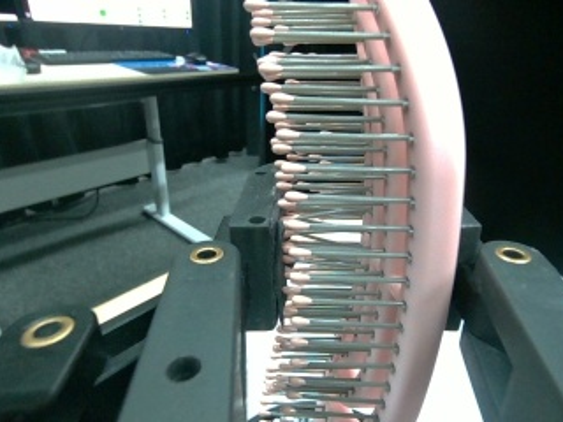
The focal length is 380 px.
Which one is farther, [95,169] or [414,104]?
[95,169]

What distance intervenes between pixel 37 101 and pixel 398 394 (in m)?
1.01

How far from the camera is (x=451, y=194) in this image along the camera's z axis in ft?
0.24

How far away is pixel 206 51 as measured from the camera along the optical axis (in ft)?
6.98

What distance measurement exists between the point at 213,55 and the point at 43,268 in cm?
138.1

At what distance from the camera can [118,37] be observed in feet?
5.00

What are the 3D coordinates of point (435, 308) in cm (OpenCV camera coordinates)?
(3.2, 2.0, 7.7)

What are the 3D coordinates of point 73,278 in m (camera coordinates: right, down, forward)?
(-0.763, 0.250, 1.459)

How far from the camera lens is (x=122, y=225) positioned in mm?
1805

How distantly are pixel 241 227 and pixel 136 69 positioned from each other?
1.28 meters

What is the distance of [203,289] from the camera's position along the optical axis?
0.222ft

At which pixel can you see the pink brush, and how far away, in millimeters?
(398, 220), 81 millimeters

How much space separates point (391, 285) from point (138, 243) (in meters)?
1.72

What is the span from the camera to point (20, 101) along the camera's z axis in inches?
33.79

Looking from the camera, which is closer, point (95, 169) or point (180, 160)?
point (95, 169)

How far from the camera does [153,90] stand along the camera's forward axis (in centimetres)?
104.3

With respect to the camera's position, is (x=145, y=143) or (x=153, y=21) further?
(x=145, y=143)

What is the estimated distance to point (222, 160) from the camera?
2554 millimetres
